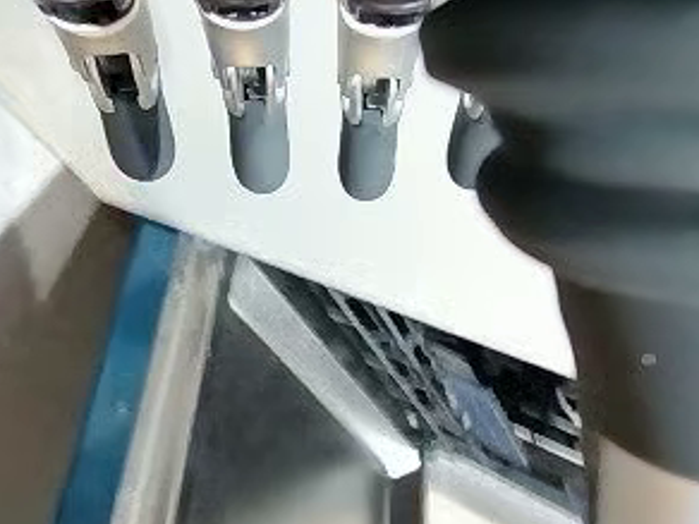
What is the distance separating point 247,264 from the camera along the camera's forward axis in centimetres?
54.9

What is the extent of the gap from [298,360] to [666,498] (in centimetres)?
55.3

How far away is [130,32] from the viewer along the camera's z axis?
5.39 inches

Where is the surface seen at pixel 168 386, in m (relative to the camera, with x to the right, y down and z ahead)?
(-0.112, 0.077, 0.455)

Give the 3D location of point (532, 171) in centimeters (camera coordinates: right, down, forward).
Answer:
(1.6, -0.8, 6.7)

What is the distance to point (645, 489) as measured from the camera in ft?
0.257

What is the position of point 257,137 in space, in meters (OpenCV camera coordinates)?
(-0.021, -0.028, 0.176)

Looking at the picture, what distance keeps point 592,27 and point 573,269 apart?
0.021 m

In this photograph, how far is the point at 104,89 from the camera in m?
0.151

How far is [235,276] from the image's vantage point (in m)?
0.545

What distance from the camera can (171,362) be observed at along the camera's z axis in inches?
18.48

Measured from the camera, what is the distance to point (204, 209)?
49.5cm

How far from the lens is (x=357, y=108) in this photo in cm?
16.1

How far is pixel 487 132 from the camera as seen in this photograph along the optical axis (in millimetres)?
158
